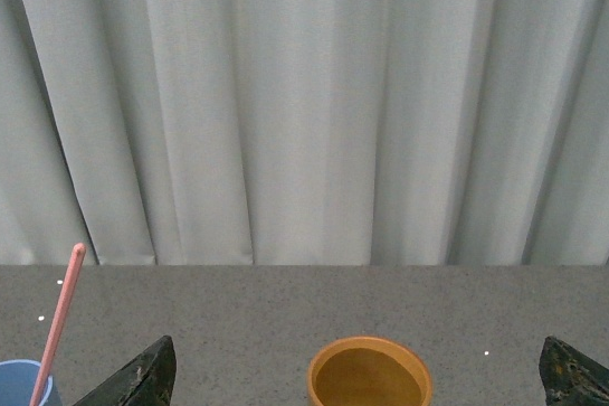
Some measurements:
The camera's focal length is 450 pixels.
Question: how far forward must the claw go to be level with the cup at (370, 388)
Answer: 0.169 m

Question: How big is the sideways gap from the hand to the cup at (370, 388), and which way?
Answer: right 0.037 m

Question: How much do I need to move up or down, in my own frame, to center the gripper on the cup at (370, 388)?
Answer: down 0.198 m

